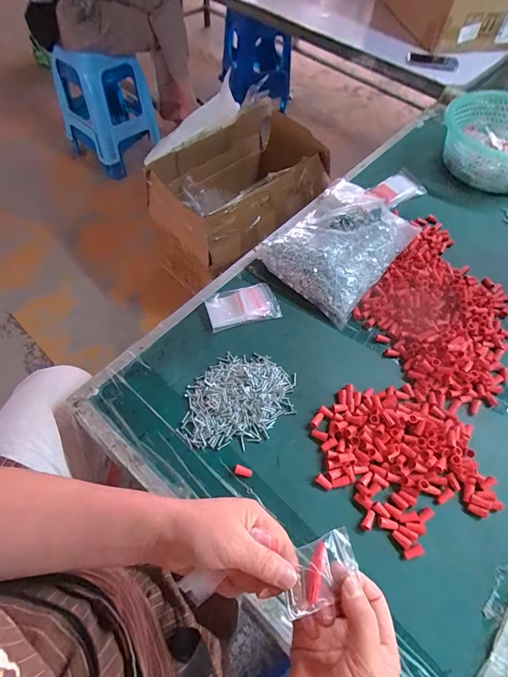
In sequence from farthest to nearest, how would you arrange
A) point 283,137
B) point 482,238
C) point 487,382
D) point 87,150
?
point 87,150
point 283,137
point 482,238
point 487,382

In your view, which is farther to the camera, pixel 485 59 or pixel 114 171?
pixel 114 171

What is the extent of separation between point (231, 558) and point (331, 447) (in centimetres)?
24.1

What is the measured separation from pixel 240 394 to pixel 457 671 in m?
0.381

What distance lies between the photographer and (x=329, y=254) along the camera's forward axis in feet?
1.994

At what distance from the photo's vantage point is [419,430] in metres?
0.493

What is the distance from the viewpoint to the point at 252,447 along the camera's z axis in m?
0.486

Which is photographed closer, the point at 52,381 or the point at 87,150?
the point at 52,381

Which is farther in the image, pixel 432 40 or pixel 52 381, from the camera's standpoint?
pixel 432 40

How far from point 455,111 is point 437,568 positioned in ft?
2.998

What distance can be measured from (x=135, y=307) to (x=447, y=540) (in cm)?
142.8

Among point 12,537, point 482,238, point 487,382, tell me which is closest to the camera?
point 12,537

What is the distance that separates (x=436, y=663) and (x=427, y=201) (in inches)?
30.70

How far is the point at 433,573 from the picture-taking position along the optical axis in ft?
1.374

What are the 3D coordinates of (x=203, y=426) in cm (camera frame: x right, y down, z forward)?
(-7.0, 12.2, 49.2)

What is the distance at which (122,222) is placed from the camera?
1.650 meters

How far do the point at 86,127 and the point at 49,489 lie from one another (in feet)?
6.418

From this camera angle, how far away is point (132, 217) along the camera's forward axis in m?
1.624

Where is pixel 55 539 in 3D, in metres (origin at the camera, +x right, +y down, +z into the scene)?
(-0.157, 0.159, 0.280)

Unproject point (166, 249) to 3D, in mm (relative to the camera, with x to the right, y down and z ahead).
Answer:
(-368, -373, 1502)

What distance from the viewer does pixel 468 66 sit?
3.902 ft

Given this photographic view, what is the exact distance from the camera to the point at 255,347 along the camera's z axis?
22.22 inches

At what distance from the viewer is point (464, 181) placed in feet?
2.646
